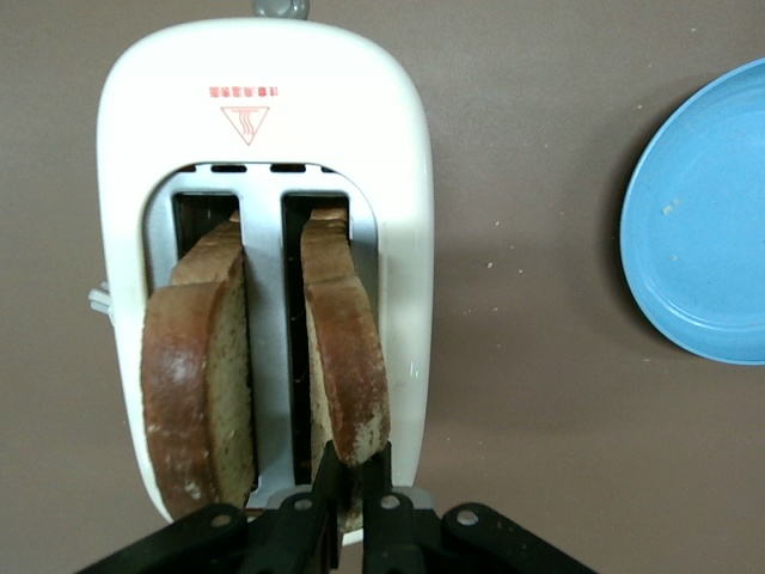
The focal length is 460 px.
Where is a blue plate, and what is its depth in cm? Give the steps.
Position in the image: (704, 229)
Endpoints: (692, 97), (692, 352)
Apparent span = 352 − 97 = 255 px
True span ≈ 16.7 cm
Depth = focal length × true span ÷ apparent span = 460 × 16.7 ÷ 255 = 30.1 cm
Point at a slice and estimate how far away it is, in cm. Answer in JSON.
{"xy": [347, 359], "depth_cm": 13.1}
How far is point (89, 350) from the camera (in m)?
0.36
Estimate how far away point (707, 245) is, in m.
0.32
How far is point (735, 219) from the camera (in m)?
0.31
